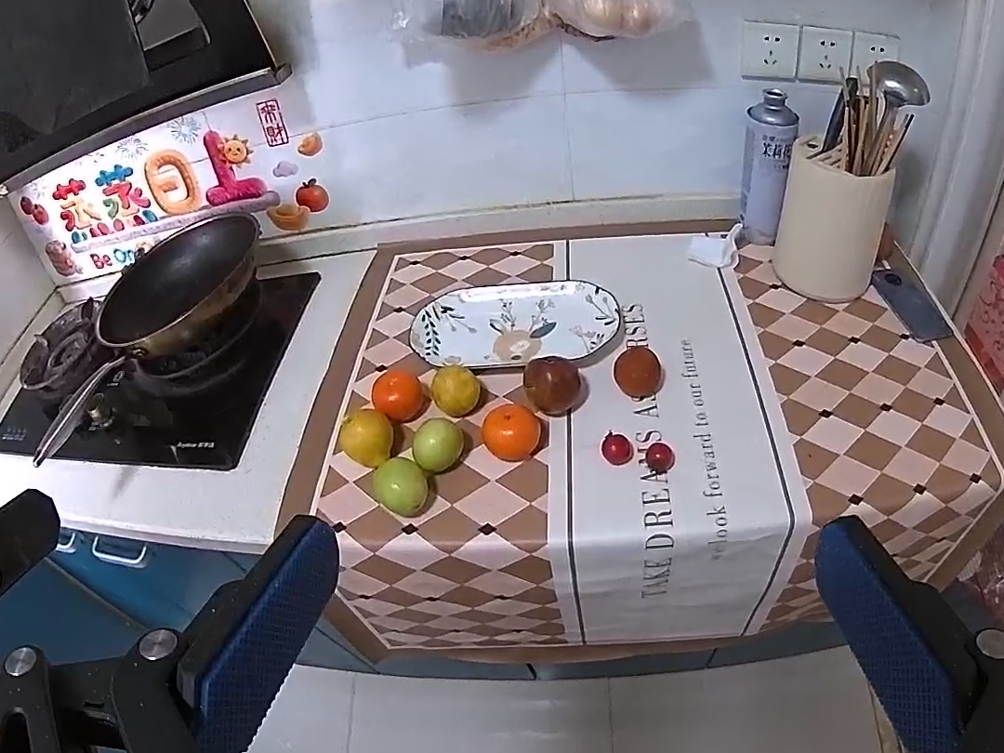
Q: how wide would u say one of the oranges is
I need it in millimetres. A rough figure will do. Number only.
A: 69
